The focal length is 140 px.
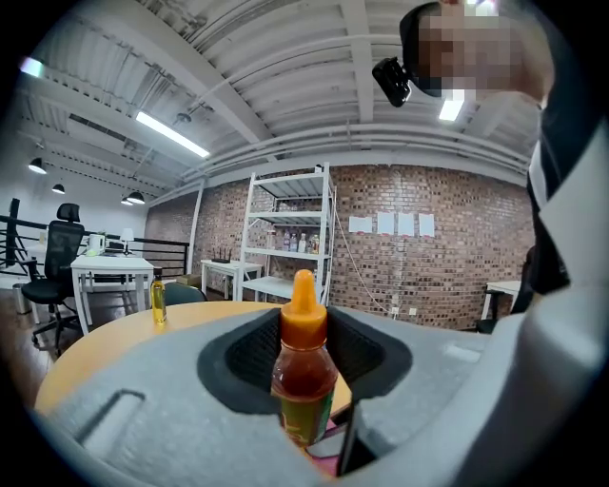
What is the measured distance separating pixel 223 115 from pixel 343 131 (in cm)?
167.8

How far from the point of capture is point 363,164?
189.0 centimetres

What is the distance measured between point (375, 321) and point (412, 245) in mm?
2012

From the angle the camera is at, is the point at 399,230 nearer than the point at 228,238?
Yes

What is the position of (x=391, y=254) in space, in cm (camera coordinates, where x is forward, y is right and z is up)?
(165.3, 111.8, -20.2)

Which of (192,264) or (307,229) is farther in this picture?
(192,264)

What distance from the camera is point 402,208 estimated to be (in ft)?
5.44

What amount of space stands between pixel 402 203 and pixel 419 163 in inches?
28.62

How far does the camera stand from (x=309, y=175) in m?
1.46

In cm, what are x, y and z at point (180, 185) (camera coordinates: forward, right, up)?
(345.4, -375.9, 161.1)

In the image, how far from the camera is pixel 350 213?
6.177ft

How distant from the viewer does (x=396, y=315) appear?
5.027ft

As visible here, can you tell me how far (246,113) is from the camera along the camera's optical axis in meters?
1.52

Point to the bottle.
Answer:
(303, 366)

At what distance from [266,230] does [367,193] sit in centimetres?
163.1

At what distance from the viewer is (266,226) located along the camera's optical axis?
91.33 inches

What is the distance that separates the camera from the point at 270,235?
5.569 ft

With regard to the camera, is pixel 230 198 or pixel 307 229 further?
pixel 230 198
